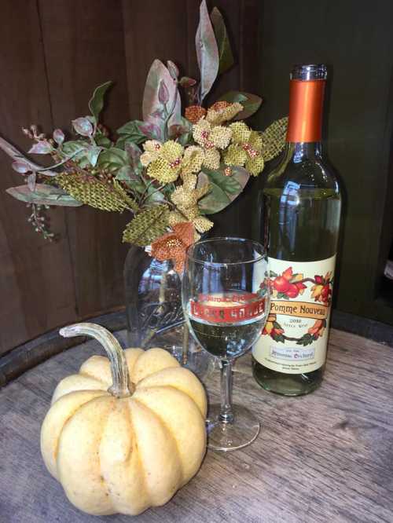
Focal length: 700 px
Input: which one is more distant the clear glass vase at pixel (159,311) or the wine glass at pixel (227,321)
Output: clear glass vase
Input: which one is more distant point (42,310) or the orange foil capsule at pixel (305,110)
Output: point (42,310)
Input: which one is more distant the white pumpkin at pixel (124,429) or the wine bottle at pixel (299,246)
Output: wine bottle
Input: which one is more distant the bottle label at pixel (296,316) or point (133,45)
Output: point (133,45)
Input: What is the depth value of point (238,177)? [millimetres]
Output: 601
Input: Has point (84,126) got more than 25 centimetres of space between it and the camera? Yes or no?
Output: Yes.
